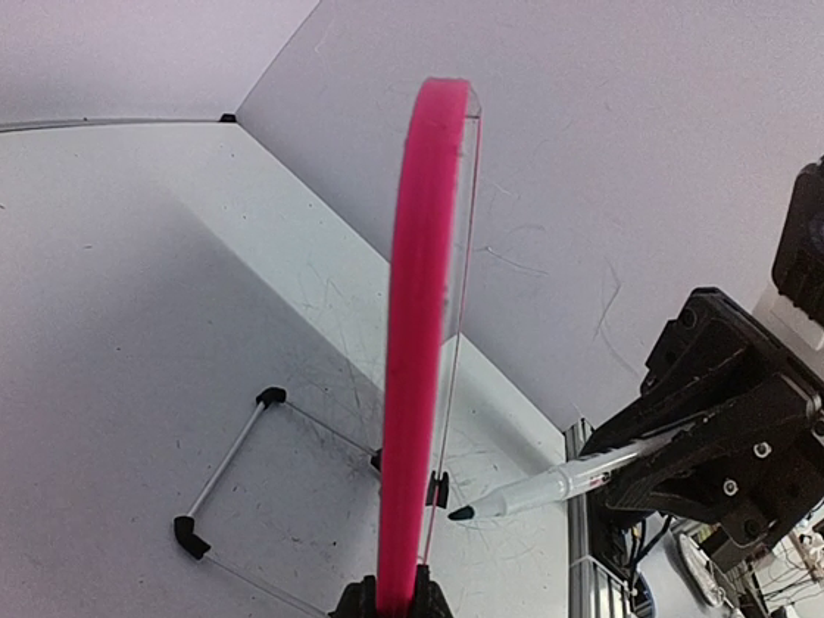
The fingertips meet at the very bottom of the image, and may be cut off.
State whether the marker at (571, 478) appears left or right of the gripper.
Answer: Right.
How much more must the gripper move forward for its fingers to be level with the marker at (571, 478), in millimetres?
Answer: About 38 mm.
